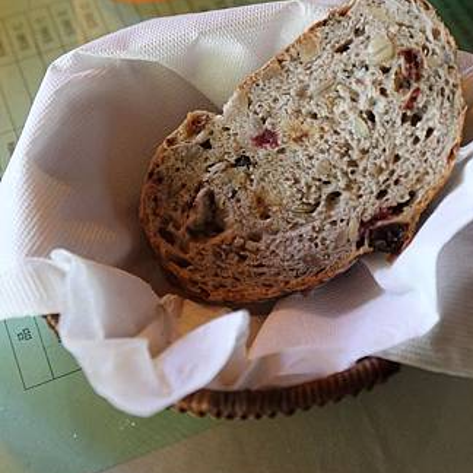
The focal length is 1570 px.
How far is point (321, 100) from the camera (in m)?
0.528
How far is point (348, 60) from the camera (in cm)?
52.9
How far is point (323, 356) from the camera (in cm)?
46.2
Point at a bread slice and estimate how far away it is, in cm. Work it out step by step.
Position in the image: (310, 156)
Endpoints: (172, 276), (450, 37)
Apparent size = sqrt((450 - 172)^2 + (276 - 37)^2) = 367 px
True size ≈ 12.1 cm
Distance = focal length * true size / apparent size = 1570 * 12.1 / 367 = 51.8 cm
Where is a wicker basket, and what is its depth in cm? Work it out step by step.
Position in the image: (281, 396)
Endpoints: (56, 332), (397, 367)
Apparent size = sqrt((397 - 56)^2 + (367 - 332)^2) = 343 px
True size ≈ 9.9 cm
Distance = focal length * true size / apparent size = 1570 * 9.9 / 343 = 45.3 cm
